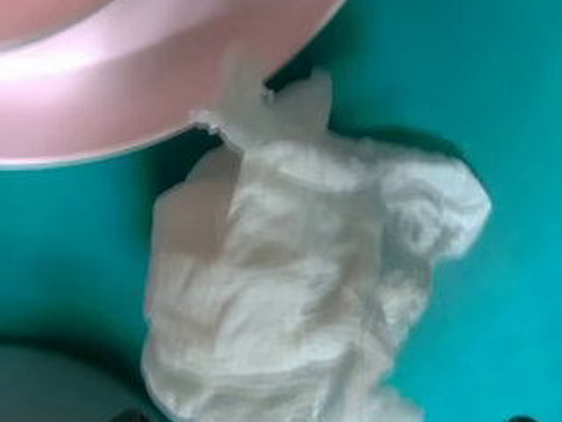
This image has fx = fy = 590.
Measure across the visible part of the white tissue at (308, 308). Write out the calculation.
Actual size ≈ 5.5 cm
Edges: (152, 259), (403, 339)
Size in pixels = √((403 - 152)² + (339 - 259)²) = 263 px
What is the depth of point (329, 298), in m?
0.112
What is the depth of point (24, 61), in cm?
12.5
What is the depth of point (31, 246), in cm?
16.4
